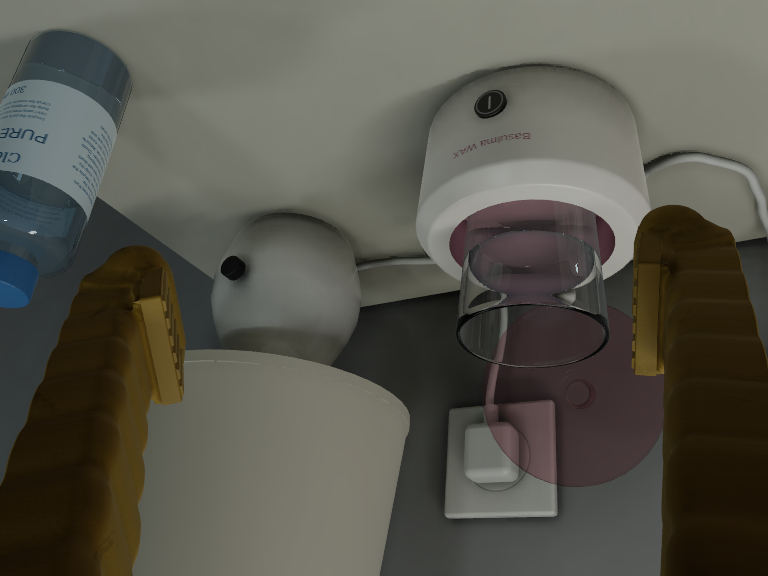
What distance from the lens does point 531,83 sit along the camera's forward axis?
0.39 meters

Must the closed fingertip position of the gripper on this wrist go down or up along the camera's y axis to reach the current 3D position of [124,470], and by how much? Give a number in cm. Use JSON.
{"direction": "down", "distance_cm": 3.5}

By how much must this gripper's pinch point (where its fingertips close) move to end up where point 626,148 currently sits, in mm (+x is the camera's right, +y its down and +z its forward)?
(122, -73, 153)

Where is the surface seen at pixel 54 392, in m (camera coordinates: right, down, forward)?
(-0.067, 0.021, 0.149)

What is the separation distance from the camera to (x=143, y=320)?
0.644 ft

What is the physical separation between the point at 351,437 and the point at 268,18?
9.51 inches

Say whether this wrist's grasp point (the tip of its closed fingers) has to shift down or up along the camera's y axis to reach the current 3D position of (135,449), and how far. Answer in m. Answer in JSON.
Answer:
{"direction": "down", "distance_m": 0.035}

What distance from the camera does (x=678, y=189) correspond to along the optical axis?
0.48 meters

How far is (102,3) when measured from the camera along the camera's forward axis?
389 millimetres

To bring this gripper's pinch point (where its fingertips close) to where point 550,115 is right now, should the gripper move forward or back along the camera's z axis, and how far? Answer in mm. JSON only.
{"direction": "forward", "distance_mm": 143}

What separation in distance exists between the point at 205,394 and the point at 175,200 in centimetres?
18.5

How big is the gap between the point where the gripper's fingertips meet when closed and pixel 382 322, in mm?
429

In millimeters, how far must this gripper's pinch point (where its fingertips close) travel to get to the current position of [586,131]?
189

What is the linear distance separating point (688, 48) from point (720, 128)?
7.0 cm

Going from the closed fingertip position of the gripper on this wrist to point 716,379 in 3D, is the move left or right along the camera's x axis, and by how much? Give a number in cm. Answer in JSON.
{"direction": "right", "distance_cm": 5.4}

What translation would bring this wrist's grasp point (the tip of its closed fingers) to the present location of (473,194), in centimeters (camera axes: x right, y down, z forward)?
(4.0, -4.7, 14.3)

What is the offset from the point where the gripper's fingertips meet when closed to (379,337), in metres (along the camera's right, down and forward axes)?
(-0.010, 0.045, 0.421)

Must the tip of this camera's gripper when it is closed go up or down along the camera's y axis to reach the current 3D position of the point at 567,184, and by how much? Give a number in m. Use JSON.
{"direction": "up", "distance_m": 0.051}

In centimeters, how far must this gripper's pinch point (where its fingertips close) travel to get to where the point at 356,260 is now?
37.1

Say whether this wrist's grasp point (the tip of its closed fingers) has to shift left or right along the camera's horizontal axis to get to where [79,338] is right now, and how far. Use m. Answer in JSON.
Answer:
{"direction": "left", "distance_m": 0.080}
